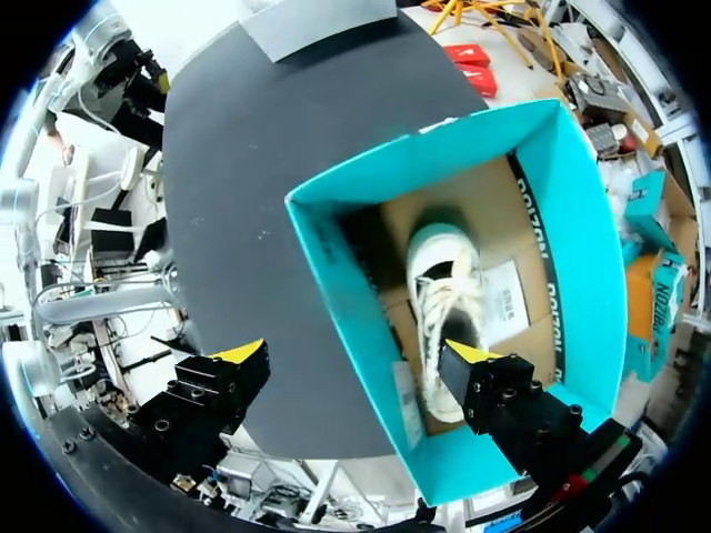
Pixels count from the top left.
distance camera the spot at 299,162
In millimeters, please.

335 mm

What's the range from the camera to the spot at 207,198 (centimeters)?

37.6 cm

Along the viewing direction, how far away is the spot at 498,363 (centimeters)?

7.7 cm

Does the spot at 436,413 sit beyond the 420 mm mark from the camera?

No

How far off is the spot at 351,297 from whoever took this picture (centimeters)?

22.0 cm

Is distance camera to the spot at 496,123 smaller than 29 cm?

Yes

